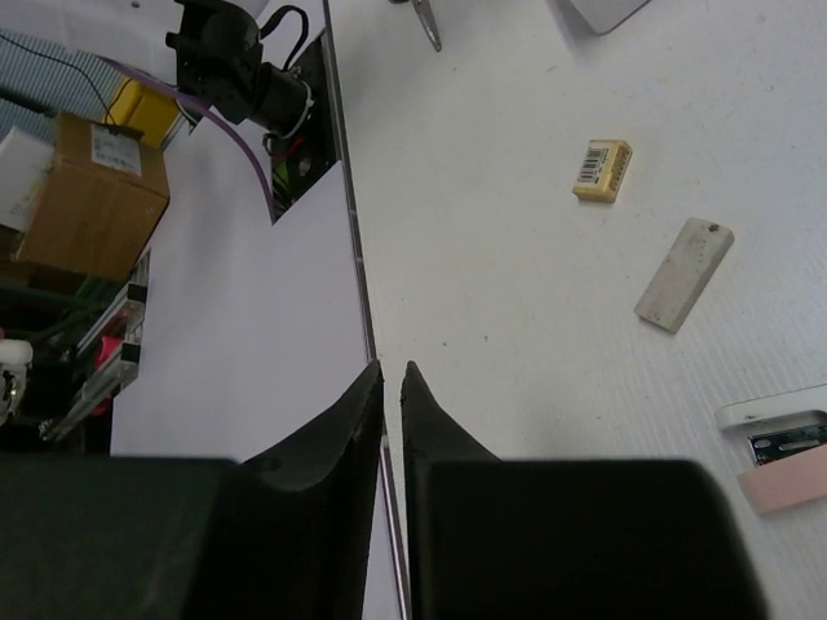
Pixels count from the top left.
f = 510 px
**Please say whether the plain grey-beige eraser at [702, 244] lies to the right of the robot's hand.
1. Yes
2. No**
1.

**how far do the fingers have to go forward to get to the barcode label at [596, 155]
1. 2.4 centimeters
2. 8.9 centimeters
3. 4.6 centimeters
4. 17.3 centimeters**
4.

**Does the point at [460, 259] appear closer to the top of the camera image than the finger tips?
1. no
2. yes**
2.

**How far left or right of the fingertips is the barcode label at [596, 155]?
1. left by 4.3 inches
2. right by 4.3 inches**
2.

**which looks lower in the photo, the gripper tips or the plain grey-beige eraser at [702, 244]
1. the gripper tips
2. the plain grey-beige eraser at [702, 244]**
1.

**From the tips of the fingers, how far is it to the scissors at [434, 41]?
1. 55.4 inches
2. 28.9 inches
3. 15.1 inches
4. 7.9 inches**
3.

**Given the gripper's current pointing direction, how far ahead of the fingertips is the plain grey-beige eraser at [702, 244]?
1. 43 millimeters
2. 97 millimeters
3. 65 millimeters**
2.

